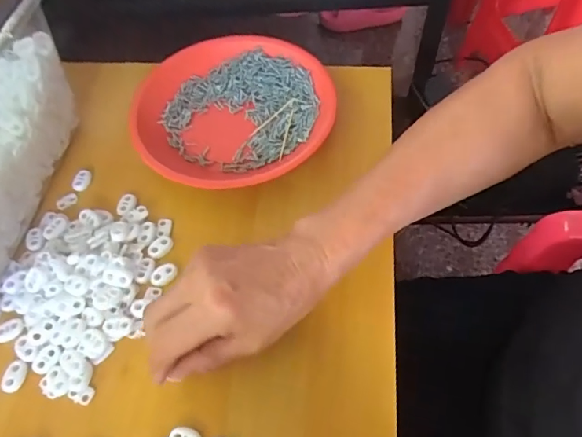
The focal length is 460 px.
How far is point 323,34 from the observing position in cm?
135.0

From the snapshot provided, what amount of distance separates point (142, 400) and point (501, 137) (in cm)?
32.1

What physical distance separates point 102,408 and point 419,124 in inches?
12.29

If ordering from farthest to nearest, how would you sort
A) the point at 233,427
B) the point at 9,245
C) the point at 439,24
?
1. the point at 439,24
2. the point at 9,245
3. the point at 233,427

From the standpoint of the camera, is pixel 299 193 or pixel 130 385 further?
pixel 299 193

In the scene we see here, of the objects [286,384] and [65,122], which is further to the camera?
[65,122]

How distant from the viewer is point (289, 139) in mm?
438

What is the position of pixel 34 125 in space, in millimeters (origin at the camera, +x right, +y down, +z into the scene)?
(-220, -80, 395)

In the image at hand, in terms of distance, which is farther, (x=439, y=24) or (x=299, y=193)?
(x=439, y=24)

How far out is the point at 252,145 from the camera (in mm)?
443

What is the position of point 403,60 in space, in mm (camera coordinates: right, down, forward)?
(312, -438, 1285)

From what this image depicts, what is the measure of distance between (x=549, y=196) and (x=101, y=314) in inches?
22.48

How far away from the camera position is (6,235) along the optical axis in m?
0.38

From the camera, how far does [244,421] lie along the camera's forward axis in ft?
1.06

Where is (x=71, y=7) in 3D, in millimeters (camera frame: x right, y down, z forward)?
(-377, -362, 793)

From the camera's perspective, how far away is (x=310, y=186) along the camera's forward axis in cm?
48.5

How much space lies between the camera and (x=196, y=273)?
0.29 meters

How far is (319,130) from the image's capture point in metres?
0.42

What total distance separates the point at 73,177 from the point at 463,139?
1.145 ft

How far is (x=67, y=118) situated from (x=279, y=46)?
8.83 inches

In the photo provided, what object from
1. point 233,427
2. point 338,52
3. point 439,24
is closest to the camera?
point 233,427

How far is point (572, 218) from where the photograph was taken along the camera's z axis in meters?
0.45

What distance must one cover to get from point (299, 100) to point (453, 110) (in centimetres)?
17.2
